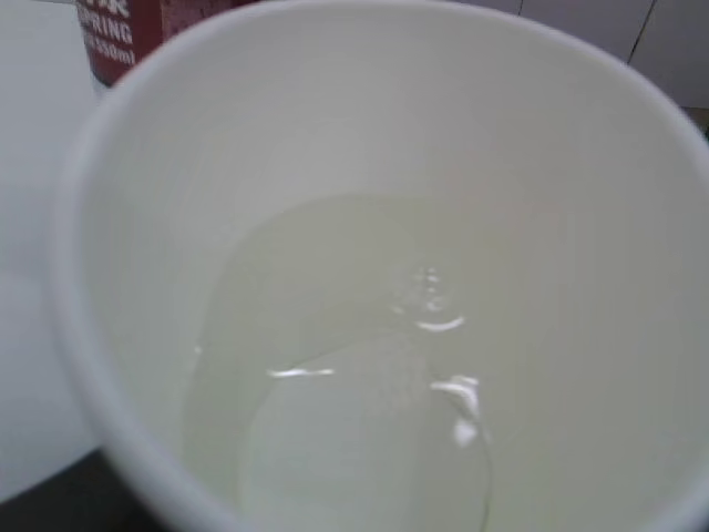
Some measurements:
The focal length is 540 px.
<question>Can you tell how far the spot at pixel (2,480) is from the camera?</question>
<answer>18.6 cm</answer>
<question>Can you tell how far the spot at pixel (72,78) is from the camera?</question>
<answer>37.8 cm</answer>
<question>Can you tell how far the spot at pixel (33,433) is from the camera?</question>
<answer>19.8 cm</answer>
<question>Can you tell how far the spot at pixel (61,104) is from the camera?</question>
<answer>35.2 cm</answer>
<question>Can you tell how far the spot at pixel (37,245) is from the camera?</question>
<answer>26.4 cm</answer>
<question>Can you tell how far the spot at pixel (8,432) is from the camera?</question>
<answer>19.8 cm</answer>
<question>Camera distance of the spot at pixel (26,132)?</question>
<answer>32.8 cm</answer>
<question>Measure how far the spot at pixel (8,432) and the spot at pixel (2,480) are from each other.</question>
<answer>1.8 cm</answer>
